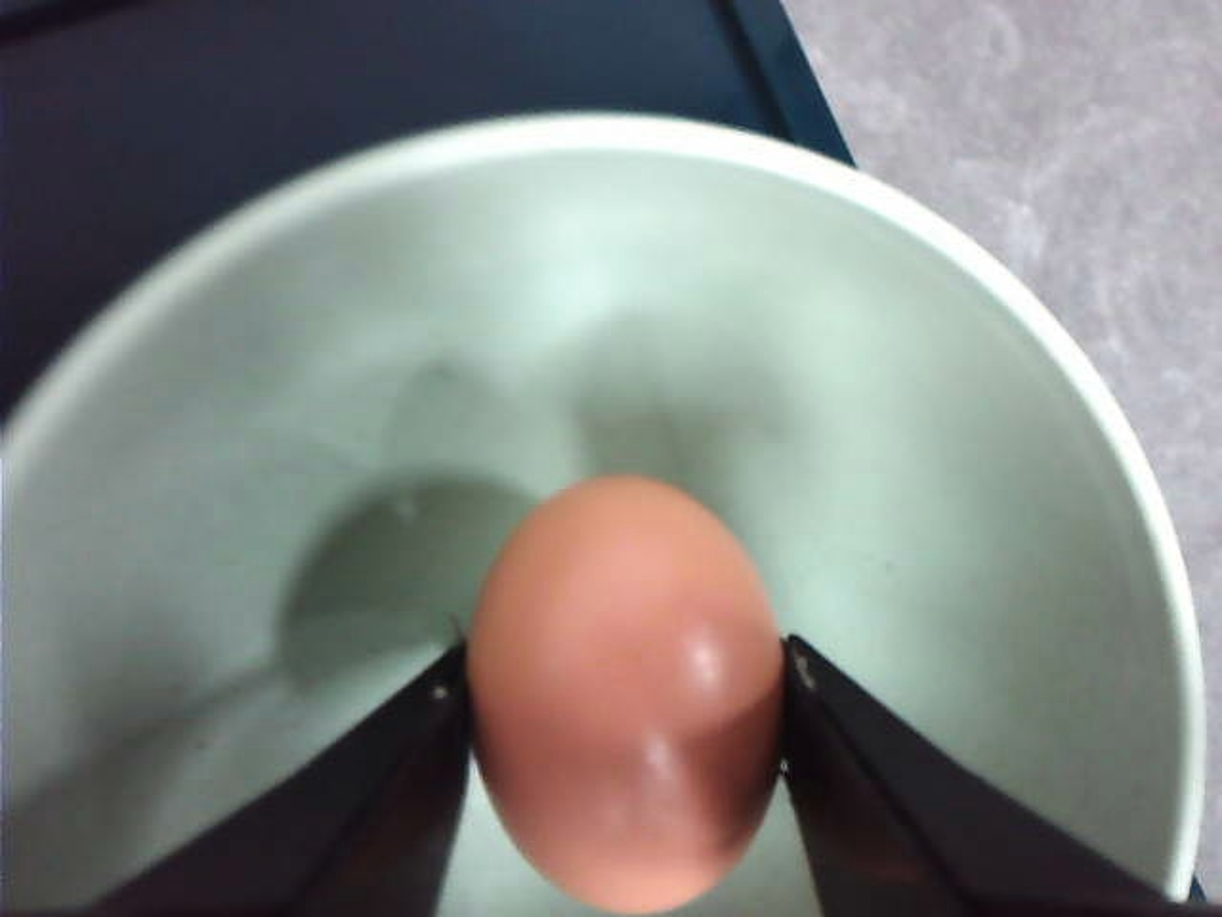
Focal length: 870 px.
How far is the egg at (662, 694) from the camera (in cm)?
11.0
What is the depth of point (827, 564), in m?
0.139
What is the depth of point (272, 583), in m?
0.123
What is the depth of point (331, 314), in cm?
9.5
